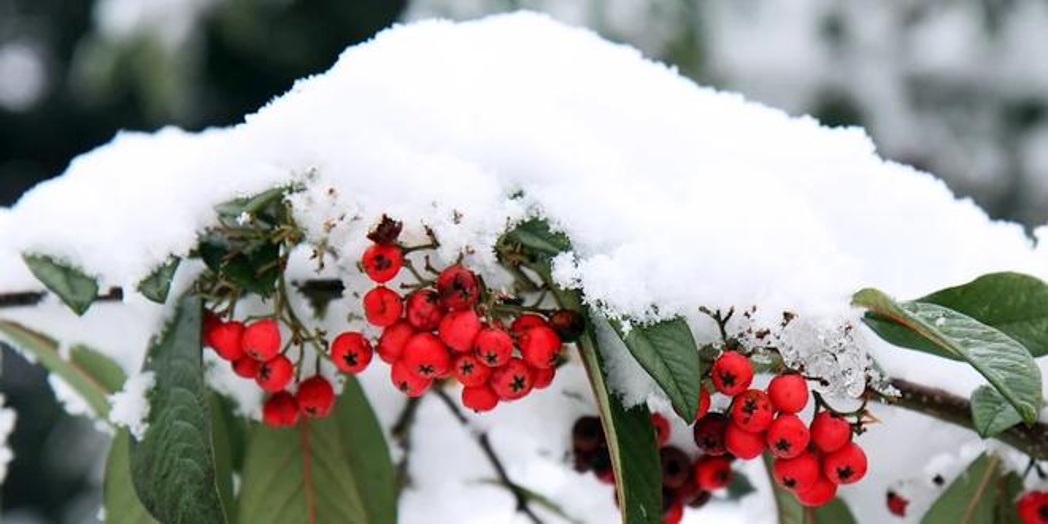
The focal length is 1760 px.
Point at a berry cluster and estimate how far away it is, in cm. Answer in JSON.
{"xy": [778, 432], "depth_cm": 33.1}
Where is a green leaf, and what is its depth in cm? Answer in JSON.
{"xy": [967, 346], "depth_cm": 31.4}
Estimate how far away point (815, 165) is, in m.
0.381
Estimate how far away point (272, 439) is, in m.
0.393
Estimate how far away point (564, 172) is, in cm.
34.7
